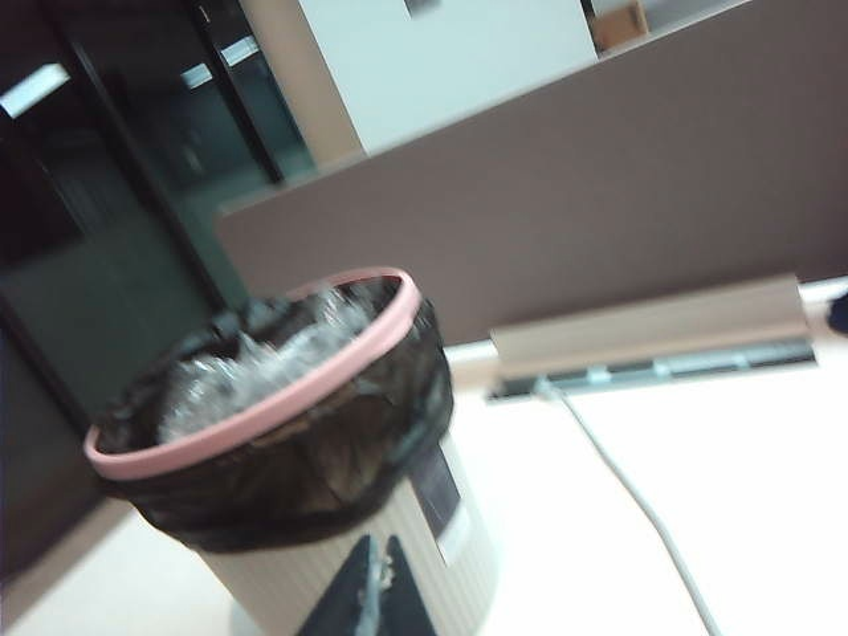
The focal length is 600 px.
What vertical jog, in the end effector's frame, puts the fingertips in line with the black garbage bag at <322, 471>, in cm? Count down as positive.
17.8
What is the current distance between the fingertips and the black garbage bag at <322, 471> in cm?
26.5
